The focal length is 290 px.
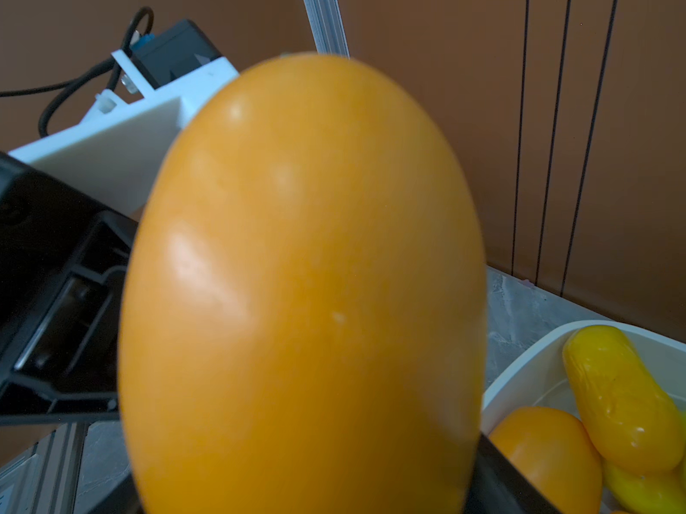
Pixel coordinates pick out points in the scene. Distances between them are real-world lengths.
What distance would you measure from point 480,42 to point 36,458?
907mm

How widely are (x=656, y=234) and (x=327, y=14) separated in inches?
22.02

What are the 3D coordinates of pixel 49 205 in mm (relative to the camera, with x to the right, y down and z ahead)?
(-82, -13, 75)

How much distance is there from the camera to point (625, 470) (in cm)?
23.8

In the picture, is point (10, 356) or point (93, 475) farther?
point (93, 475)

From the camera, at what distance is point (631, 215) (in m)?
0.34

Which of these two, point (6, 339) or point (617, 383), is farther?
point (617, 383)

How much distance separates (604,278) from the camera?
0.40m

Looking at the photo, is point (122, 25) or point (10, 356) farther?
point (122, 25)

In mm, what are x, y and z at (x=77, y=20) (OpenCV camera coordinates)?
(-350, -291, 353)

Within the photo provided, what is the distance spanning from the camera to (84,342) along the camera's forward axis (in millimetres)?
90

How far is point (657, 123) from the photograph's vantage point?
28.7 cm

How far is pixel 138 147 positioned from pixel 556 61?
0.40m

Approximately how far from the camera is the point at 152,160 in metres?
0.11

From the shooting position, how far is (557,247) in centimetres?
42.7

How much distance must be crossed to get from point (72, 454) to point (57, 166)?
61.5 cm

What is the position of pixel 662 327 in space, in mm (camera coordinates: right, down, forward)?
(386, 79, 380)

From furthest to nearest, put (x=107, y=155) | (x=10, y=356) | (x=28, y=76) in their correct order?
(x=28, y=76) → (x=107, y=155) → (x=10, y=356)

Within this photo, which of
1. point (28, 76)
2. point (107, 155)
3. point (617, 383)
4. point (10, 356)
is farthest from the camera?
point (28, 76)

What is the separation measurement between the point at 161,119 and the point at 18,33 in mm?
451

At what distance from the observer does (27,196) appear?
70 millimetres

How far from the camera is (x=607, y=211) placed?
0.36 metres

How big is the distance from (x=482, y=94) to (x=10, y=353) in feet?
1.57
